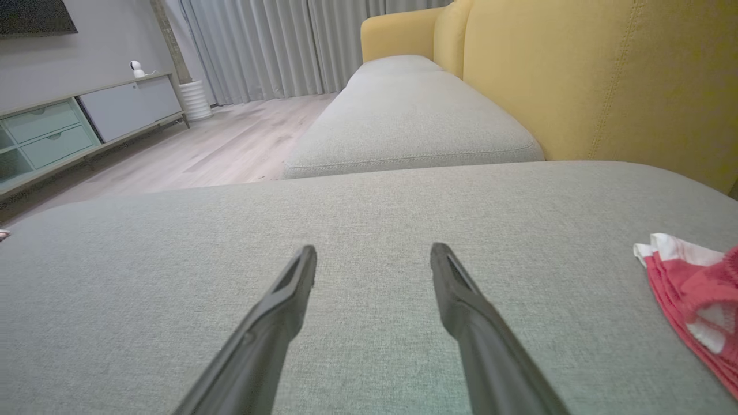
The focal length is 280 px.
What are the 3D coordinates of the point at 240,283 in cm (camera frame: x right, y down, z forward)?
(-10.4, 4.3, 22.7)

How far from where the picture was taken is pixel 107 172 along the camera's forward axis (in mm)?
1855

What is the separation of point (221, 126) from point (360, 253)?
2.847m

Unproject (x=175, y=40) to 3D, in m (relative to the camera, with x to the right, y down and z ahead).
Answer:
(-1.924, -1.892, 2.720)

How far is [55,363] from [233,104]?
4103 millimetres

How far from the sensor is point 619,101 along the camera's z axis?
0.423 meters

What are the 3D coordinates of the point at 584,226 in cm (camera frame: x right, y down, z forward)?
(19.2, -0.3, 24.8)

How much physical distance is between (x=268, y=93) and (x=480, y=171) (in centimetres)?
380.7

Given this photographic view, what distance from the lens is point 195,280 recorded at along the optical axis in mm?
237

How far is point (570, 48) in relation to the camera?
482 millimetres

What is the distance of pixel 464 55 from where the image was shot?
130.1cm

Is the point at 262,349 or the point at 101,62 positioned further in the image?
the point at 101,62

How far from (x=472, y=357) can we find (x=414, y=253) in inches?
6.51

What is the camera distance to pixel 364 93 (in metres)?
1.004

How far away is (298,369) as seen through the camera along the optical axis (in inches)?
6.58

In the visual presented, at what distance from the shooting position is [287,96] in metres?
3.522

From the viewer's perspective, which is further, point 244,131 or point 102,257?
point 244,131

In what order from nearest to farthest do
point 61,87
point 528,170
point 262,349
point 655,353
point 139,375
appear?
point 262,349
point 655,353
point 139,375
point 528,170
point 61,87

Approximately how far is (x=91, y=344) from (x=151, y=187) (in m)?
1.688

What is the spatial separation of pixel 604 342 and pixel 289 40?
391.6 centimetres

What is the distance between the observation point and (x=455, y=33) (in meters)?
1.398

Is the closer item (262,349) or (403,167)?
(262,349)

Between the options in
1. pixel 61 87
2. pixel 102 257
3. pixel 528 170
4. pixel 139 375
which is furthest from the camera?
pixel 61 87
